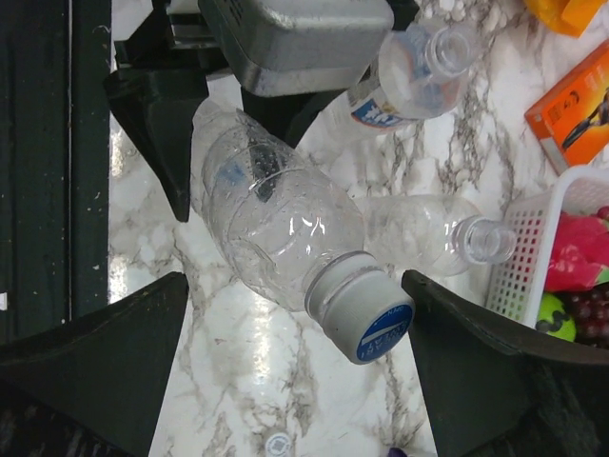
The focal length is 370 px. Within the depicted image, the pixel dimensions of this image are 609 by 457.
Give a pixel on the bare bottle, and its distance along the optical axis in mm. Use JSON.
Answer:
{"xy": [419, 233], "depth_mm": 273}

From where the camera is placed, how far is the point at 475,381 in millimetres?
83

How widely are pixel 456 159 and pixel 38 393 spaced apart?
466mm

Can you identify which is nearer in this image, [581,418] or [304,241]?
[581,418]

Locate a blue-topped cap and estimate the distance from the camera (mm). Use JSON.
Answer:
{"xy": [366, 319], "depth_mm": 110}

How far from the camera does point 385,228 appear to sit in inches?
12.17

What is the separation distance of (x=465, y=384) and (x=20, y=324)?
1.337 ft

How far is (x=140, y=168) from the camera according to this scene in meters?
0.365

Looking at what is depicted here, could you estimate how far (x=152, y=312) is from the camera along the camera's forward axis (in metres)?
0.117

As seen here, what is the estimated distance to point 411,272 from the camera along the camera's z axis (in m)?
0.139

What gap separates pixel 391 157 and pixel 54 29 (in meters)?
0.357

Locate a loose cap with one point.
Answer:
(278,443)

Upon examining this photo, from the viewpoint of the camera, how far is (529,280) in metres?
0.390

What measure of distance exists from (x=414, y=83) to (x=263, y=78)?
0.633 feet

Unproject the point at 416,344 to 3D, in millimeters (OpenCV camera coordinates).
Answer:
(38, 39, 129)

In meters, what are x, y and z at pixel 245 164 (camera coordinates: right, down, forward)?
(-0.027, -0.029, 0.165)

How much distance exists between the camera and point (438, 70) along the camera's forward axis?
24.1 centimetres

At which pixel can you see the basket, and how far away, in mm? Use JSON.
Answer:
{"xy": [533, 239], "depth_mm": 401}

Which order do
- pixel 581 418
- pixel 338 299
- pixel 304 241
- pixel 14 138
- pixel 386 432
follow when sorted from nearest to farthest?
pixel 581 418 < pixel 338 299 < pixel 304 241 < pixel 14 138 < pixel 386 432

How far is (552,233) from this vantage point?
367 mm

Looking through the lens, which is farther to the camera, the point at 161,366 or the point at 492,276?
the point at 492,276

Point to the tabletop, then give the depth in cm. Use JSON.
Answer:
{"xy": [229, 382], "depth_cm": 40.3}

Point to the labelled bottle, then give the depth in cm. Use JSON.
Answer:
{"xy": [400, 80], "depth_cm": 25.9}
